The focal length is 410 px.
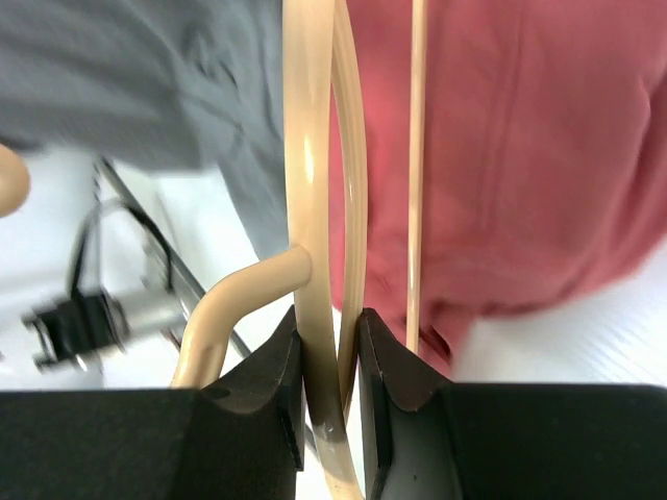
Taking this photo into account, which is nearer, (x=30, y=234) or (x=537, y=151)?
(x=537, y=151)

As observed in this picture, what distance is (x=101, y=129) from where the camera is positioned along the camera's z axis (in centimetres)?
36.2

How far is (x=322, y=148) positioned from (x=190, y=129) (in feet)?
1.262

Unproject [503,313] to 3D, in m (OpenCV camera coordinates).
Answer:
(0.093, 0.033, 0.233)

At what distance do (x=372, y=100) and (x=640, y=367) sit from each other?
184mm

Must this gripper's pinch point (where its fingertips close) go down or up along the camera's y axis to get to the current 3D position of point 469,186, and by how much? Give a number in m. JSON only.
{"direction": "up", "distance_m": 0.052}

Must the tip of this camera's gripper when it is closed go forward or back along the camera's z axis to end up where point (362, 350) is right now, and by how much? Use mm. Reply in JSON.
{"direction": "back", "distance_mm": 41}

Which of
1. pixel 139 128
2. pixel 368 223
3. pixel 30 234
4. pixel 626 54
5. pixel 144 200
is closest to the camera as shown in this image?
pixel 626 54

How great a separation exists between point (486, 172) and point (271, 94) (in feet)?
0.695

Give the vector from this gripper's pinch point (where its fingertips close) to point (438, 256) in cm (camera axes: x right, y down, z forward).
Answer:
(5.1, -2.1, 5.6)

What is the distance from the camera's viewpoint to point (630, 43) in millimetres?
136

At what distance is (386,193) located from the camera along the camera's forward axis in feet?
0.696

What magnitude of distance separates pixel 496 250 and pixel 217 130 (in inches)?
12.25

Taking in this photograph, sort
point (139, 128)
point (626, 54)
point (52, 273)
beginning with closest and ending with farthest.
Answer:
1. point (626, 54)
2. point (139, 128)
3. point (52, 273)

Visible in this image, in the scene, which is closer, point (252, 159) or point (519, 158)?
point (519, 158)

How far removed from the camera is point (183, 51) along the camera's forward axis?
37.1 centimetres

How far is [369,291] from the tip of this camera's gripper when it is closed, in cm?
10.0

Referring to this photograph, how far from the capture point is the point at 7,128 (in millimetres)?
312

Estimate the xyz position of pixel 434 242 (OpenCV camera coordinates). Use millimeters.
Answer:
(46, -6, 204)

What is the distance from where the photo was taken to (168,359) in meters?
0.643

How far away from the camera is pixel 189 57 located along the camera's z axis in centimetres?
38.1

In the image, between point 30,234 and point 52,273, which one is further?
point 52,273

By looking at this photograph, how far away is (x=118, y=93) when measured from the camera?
1.197 ft

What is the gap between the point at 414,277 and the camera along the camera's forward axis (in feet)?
0.703

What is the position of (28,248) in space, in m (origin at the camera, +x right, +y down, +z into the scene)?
(-0.575, -0.012, 0.746)

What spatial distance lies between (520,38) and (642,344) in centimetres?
15.1
